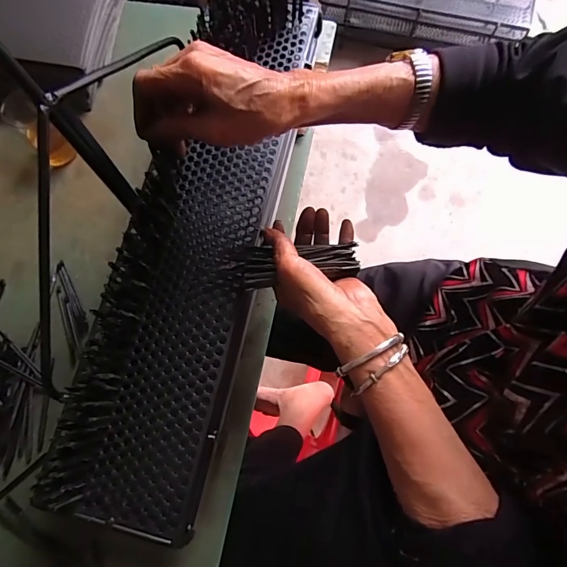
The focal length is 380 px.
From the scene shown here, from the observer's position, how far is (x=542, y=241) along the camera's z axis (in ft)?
3.450

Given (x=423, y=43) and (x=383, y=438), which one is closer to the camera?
(x=383, y=438)

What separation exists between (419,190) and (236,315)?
969 millimetres

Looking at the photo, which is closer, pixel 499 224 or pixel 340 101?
pixel 340 101

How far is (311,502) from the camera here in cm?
48.0

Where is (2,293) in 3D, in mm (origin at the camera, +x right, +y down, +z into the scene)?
(-369, 13, 473)

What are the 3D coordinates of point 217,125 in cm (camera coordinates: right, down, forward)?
(-5.2, -12.2, 29.5)

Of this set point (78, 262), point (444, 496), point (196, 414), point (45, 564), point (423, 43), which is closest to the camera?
point (444, 496)

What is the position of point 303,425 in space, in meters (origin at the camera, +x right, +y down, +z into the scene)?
(0.038, 0.283, 0.740)

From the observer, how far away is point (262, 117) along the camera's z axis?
0.295m

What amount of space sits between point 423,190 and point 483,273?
795 millimetres

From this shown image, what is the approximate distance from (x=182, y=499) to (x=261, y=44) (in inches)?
19.69

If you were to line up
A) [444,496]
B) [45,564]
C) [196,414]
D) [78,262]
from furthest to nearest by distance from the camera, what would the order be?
[78,262] → [45,564] → [196,414] → [444,496]

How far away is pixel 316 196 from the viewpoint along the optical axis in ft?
3.909

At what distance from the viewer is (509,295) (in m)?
0.387

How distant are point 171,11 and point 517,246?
991 millimetres

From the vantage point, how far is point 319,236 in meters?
0.395

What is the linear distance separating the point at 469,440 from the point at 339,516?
20.6 centimetres

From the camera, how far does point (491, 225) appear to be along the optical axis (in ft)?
3.614

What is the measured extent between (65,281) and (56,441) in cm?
23.9

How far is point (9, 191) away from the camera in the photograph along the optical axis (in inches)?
20.32

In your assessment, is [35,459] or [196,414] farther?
[35,459]

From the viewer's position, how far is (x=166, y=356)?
1.184 feet
